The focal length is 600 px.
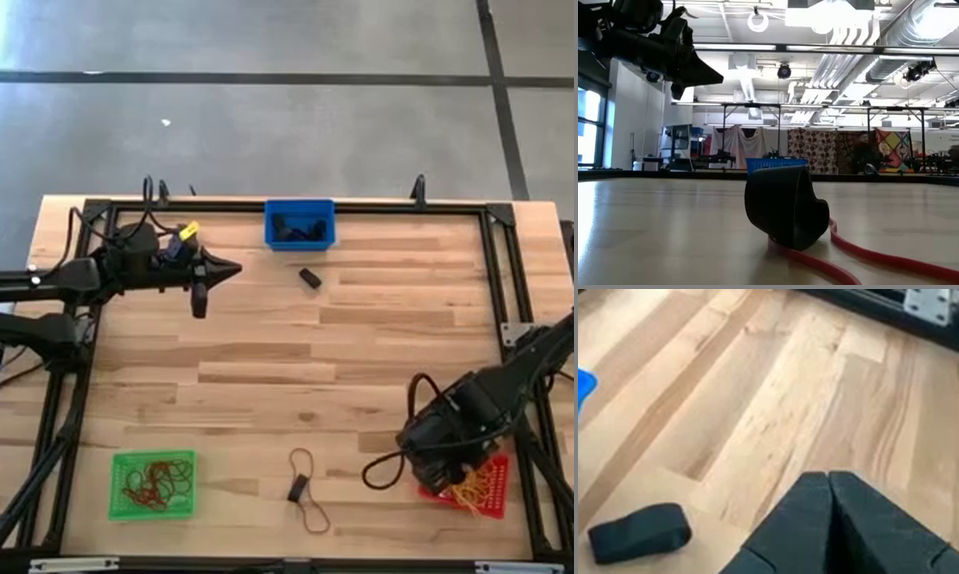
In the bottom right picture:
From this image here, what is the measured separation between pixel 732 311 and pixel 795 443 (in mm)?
188

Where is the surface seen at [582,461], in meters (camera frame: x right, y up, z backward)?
(-0.116, -0.018, -0.376)

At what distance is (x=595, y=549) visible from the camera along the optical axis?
1.039 ft

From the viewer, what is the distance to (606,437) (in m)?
0.40

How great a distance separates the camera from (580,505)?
349 mm

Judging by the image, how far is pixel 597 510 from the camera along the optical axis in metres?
0.35

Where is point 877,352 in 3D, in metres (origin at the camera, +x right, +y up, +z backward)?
(0.109, 0.080, -0.587)

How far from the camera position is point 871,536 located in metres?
0.08

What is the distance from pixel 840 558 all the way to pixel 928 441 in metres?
0.42

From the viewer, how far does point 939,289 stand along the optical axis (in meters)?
0.70

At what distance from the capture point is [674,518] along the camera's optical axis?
332 mm

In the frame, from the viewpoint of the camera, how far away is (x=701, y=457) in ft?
1.33

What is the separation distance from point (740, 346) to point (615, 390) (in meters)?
0.14

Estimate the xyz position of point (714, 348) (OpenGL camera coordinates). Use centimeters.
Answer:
(-4.7, 7.3, -51.6)

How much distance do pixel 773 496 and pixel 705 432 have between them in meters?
0.07

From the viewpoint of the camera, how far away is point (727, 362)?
0.50m

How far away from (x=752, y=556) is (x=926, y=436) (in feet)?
1.46
